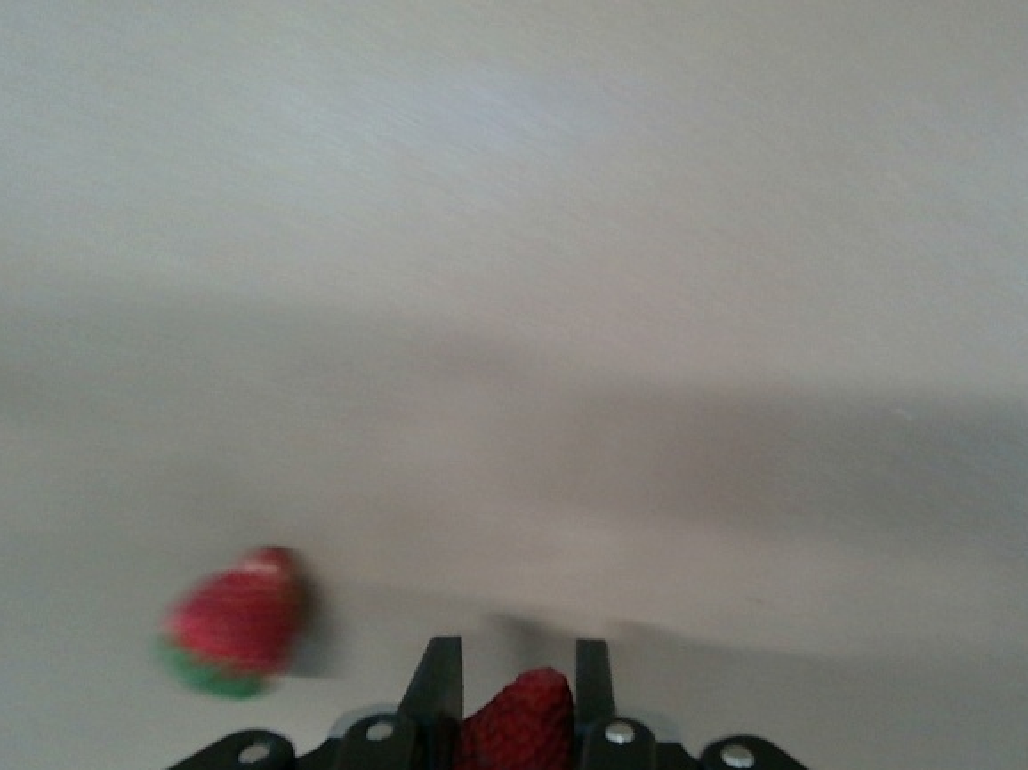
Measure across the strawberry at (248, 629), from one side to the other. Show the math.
Real size: about 3.0 cm
Opposite edges: (208, 580), (282, 671)
Size in the image = sqrt((282 - 208)^2 + (671 - 580)^2) = 117 px
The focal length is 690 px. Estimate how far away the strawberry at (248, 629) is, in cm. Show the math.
Distance from the camera = focal length * real size / size in the image = 690 * 3.0 / 117 = 17.7 cm
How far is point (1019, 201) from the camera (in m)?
0.143
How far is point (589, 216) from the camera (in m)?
0.155
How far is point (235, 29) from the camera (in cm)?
15.7
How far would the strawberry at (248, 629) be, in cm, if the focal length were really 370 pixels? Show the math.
Distance from the camera = focal length * real size / size in the image = 370 * 3.0 / 117 = 9.5 cm
